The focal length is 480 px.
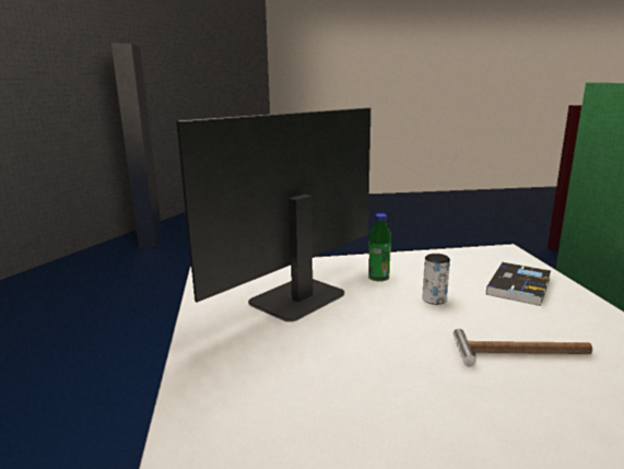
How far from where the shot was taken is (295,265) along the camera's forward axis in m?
1.207

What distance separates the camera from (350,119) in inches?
50.27

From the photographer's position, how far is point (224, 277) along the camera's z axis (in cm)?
107.2

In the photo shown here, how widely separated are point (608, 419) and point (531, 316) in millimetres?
376

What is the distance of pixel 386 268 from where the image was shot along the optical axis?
1.364m

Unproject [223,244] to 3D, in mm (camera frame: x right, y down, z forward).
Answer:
(-190, 21, 1051)

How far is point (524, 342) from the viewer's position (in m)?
0.990

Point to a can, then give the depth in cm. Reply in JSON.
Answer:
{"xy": [436, 278], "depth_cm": 119.7}

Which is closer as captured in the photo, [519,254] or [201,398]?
[201,398]

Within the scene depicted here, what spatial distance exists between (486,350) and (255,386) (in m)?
0.485

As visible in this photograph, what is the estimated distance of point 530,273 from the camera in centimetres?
133.8

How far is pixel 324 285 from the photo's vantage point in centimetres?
132.7

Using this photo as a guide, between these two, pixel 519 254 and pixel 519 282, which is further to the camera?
pixel 519 254

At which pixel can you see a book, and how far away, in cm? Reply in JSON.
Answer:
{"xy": [519, 283], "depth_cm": 127.5}

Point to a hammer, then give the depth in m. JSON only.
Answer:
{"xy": [514, 347], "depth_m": 0.986}

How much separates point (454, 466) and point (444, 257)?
0.589 m

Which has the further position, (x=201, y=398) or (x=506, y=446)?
(x=201, y=398)

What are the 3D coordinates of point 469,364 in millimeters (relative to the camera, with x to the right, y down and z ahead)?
(321, 266, 956)

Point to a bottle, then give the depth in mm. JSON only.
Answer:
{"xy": [379, 250], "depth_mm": 1343}

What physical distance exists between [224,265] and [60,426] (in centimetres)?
146.8

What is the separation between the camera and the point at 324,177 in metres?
1.247
